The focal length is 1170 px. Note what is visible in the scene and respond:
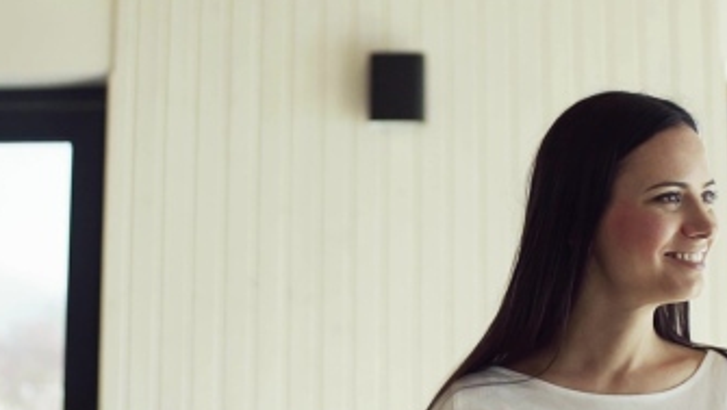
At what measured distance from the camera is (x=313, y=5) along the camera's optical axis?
3.01 metres

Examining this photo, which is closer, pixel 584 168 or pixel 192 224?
pixel 584 168

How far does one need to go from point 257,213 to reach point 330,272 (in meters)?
0.24

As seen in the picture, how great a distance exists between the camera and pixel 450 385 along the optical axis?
1.42 meters

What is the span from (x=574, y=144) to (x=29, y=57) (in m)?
2.04

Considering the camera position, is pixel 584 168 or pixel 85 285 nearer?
pixel 584 168

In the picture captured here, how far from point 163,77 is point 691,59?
1340mm

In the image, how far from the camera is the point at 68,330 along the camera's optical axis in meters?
3.14

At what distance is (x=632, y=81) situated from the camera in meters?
2.90

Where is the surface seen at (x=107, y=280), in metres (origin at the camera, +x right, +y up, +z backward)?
(-0.65, -0.19, -2.98)

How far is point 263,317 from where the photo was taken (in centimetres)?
292

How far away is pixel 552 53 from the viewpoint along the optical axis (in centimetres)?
293

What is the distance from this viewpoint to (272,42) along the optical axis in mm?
3008

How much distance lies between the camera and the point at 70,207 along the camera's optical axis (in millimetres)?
3188

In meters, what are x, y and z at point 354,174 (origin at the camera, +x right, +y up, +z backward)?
(-0.02, 0.08, -2.94)

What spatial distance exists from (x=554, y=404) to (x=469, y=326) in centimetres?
150

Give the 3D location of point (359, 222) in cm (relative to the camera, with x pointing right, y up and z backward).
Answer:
(-1, -4, -292)

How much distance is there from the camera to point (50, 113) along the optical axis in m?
3.23

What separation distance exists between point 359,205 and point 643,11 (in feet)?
2.84

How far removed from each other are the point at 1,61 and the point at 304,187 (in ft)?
2.91

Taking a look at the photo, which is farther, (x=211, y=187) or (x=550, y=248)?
(x=211, y=187)
